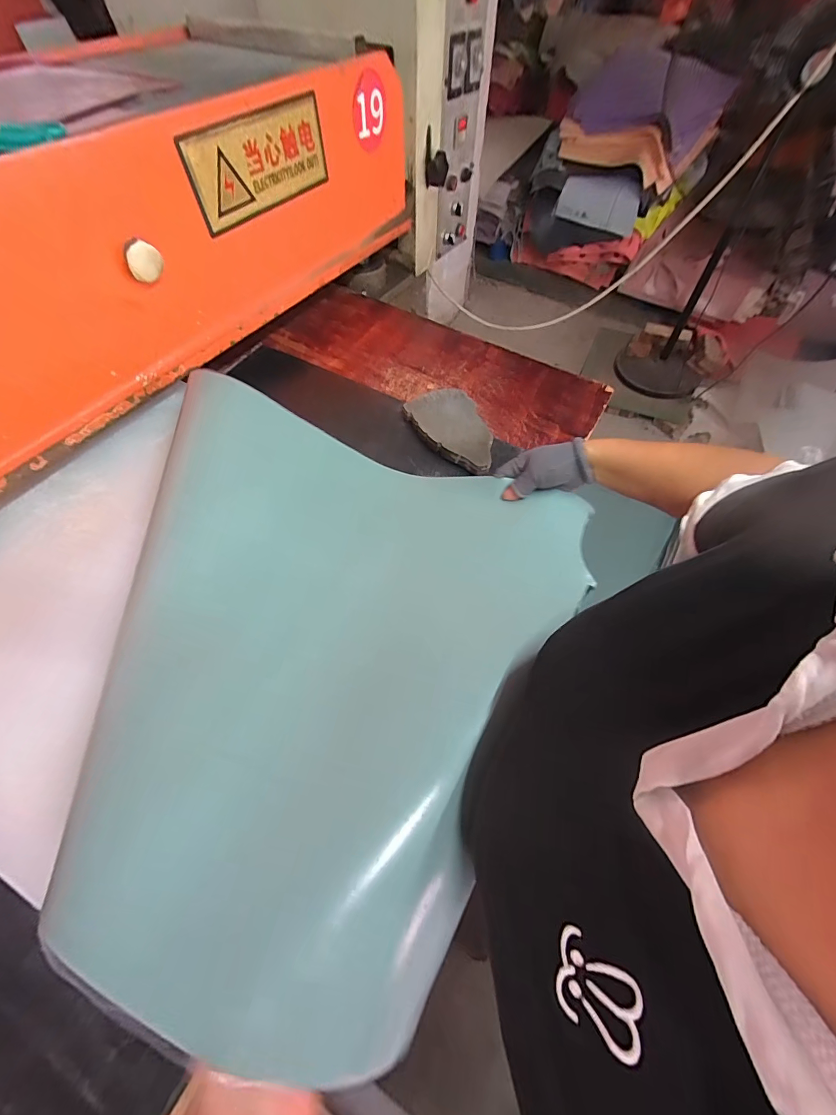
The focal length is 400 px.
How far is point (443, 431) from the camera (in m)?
0.663
